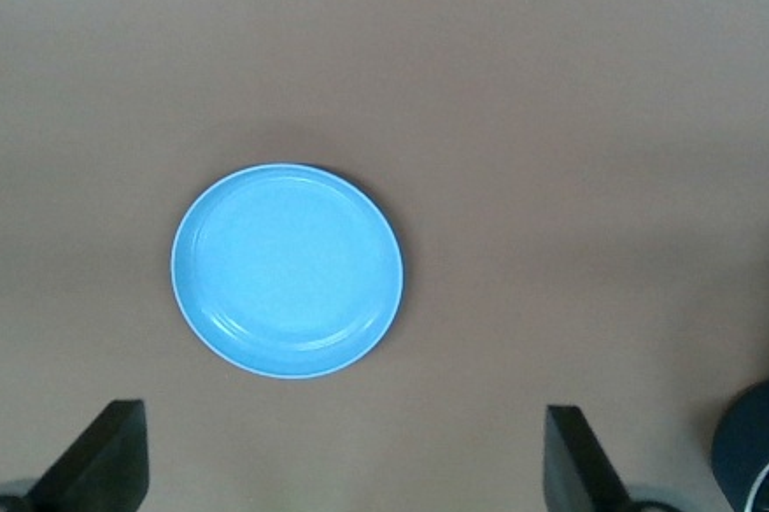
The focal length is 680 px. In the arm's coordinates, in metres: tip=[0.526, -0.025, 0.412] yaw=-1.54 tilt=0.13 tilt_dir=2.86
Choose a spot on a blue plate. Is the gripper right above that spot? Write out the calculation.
Blue plate: at (288, 270)
Spot straight below the gripper: (398, 127)
Gap right in the image ≈ -0.099 m
Gap up in the image ≈ -0.127 m
Image right, in the arm's axes = (cos(yaw), sin(yaw)) = (cos(-1.54), sin(-1.54)) = (0.031, -1.000)
Image up, in the arm's axes = (-sin(yaw), cos(yaw)) = (1.000, 0.031)
Move = gap right × image right + gap up × image up = -0.099 × (0.031, -1.000) + (-0.127) × (1.000, 0.031) = (-0.130, 0.095) m
Target = tip + move = (0.526, -0.025) + (-0.130, 0.095) = (0.396, 0.070) m
Distance to move = √((-0.130)² + 0.095²) = 0.161 m
Lined up (within 0.02 m)? 0.161 ≥ 0.02, so no
